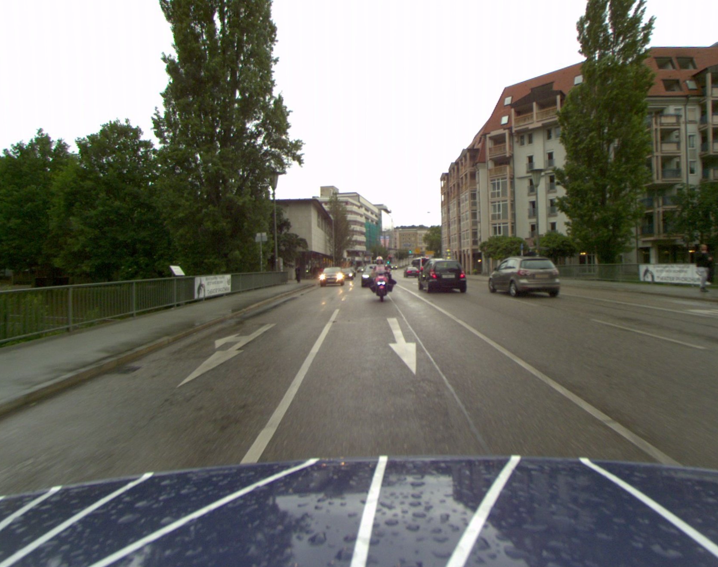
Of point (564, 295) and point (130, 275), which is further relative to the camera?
point (130, 275)

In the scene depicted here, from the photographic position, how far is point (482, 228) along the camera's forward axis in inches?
2095

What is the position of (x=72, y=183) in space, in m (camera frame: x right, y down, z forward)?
(-19.67, -6.93, 28.06)

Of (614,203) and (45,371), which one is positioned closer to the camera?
(45,371)

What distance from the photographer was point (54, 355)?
24.5 feet

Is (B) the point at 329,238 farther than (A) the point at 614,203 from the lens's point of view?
Yes

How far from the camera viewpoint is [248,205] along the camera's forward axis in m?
27.2

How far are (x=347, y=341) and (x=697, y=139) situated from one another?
159 ft

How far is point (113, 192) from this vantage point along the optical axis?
28.7 metres

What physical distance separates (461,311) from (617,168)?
83.0 ft

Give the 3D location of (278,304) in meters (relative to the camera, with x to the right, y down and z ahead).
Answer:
(-3.18, 0.82, 16.26)

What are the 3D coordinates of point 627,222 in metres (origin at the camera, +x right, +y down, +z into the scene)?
(20.37, -4.61, 28.05)

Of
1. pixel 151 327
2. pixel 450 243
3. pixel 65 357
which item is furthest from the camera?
pixel 450 243

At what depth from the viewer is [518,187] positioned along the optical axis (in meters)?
46.4

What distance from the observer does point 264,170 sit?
29629 mm

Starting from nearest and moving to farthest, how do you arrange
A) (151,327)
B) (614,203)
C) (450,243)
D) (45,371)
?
(45,371)
(151,327)
(614,203)
(450,243)

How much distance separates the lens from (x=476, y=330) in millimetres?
8249

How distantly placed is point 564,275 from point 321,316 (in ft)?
26.6

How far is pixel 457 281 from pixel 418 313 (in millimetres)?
5533

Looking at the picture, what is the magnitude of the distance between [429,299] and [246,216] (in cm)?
2158

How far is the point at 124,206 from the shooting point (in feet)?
92.7

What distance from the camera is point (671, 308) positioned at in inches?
433

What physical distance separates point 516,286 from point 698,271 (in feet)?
22.4
